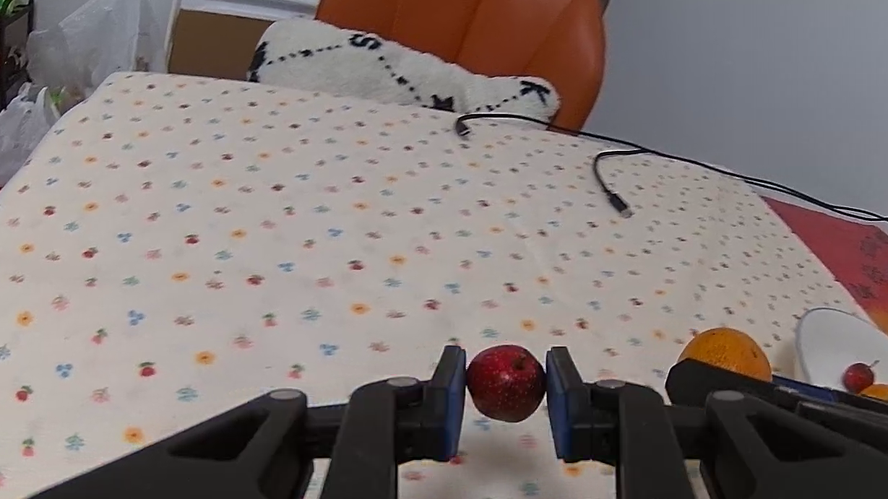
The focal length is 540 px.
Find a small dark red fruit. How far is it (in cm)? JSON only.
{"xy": [503, 377], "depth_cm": 13.8}
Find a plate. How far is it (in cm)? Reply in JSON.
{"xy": [832, 338], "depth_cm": 34.8}
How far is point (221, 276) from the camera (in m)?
0.23
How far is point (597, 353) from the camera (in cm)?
28.7
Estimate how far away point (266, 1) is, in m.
1.37
